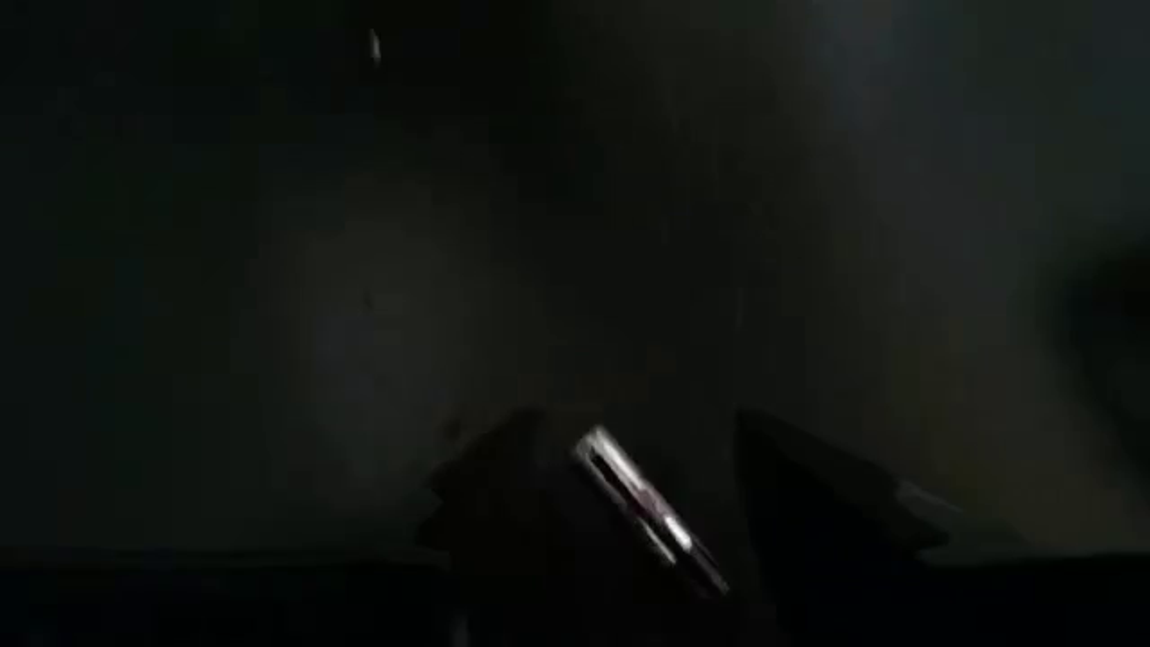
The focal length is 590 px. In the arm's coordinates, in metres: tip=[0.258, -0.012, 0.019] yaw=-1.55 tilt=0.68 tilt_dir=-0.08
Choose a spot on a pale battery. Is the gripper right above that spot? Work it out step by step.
Pale battery: at (633, 504)
Going straight down, the gripper lands at: (615, 444)
Offset right in the image ≈ 0.004 m
Offset up in the image ≈ -0.013 m
Image right, in the arm's axes = (cos(yaw), sin(yaw)) = (cos(-1.55), sin(-1.55)) = (0.021, -1.000)
Image up, in the arm's axes = (-sin(yaw), cos(yaw)) = (1.000, 0.021)
Move = offset right × image right + offset up × image up = 0.004 × (0.021, -1.000) + (-0.013) × (1.000, 0.021) = (-0.013, -0.004) m
Target = tip + move = (0.258, -0.012) + (-0.013, -0.004) = (0.245, -0.016) m
Distance to move = √((-0.013)² + (-0.004)²) = 0.014 m
Lined up (within 0.02 m)? 0.014 < 0.02, so yes
